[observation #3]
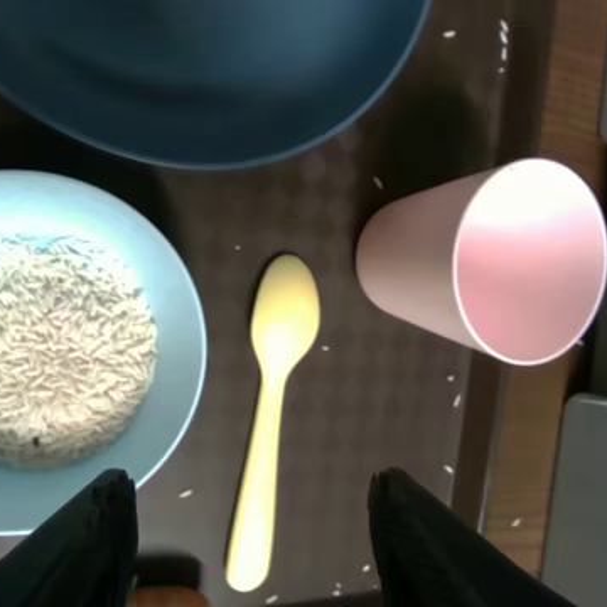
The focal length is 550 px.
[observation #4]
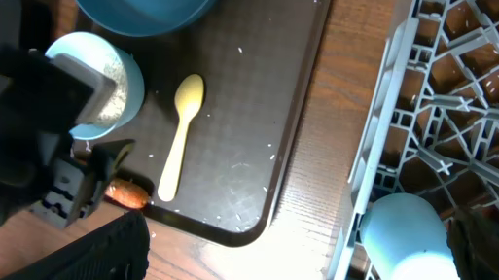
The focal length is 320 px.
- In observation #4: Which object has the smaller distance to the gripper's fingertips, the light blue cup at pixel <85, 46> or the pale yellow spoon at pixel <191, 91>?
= pale yellow spoon
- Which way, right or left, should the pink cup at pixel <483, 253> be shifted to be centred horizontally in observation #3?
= left
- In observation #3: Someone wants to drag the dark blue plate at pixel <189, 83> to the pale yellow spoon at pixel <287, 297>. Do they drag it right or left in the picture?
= right
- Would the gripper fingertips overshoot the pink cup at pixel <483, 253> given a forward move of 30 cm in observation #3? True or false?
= True
